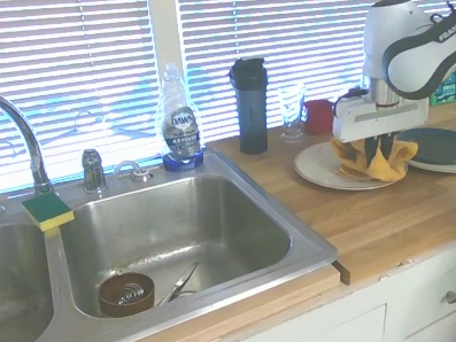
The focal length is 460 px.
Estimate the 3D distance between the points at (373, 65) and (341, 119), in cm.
11.5
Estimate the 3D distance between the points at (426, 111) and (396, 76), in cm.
23.9
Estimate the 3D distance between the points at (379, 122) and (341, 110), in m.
0.087
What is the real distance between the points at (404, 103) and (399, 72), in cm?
20.3
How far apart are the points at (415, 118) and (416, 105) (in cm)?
2.9
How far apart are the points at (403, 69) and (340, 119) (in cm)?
19.3
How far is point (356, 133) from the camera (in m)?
0.888
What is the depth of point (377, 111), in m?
0.883
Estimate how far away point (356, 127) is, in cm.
88.2
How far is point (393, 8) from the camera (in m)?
0.766
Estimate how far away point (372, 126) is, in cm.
89.3
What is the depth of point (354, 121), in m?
0.872
